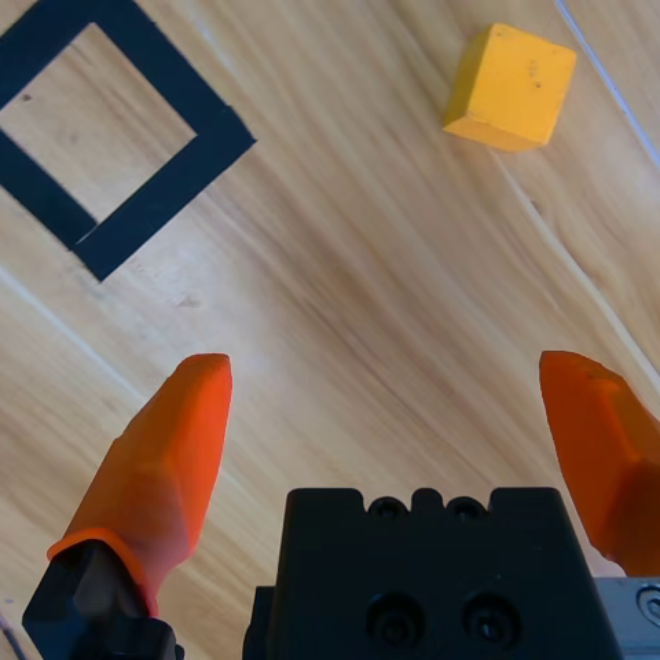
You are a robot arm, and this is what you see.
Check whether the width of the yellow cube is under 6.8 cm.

Yep

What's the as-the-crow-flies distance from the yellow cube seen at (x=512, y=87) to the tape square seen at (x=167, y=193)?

16.4 cm

